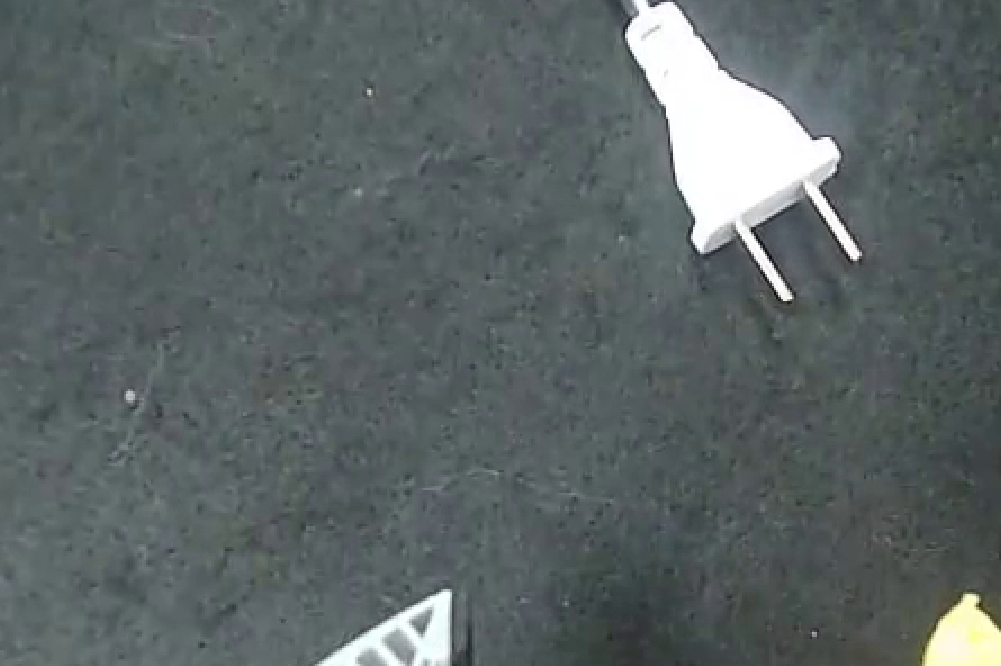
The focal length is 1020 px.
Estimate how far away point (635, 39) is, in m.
0.167
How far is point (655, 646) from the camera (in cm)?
16.1
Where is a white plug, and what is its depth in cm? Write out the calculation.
Location: (747, 163)
Opposite edges: (673, 165), (799, 123)
Size in pixels = sqrt((799 - 673)^2 + (165 - 123)^2) = 133 px
Real size: about 2.0 cm
Distance = focal length * real size / size in pixels = 1020 * 2.0 / 133 = 15.3 cm
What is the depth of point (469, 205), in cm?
16.7
